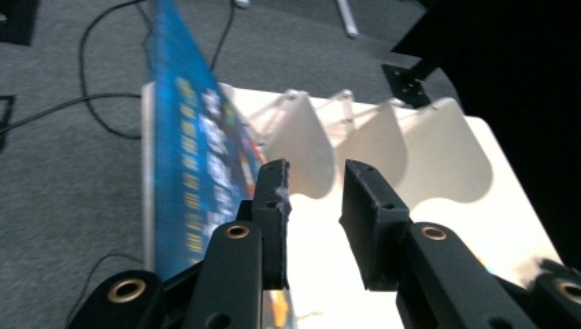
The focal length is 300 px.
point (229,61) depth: 1352 mm
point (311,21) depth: 1753 mm
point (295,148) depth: 340 mm
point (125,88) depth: 1072 mm
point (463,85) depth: 1662 mm
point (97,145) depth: 948 mm
